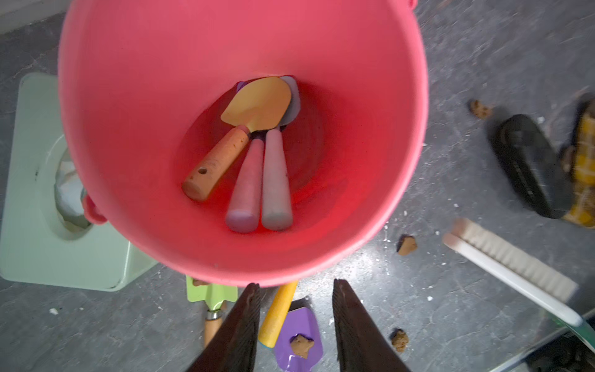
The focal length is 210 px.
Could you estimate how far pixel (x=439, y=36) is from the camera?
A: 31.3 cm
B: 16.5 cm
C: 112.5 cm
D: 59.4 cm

A

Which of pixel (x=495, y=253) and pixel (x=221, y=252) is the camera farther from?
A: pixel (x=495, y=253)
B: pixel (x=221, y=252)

A

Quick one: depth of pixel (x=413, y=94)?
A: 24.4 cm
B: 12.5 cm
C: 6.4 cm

B

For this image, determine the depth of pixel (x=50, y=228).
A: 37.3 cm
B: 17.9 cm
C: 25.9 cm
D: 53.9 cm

B

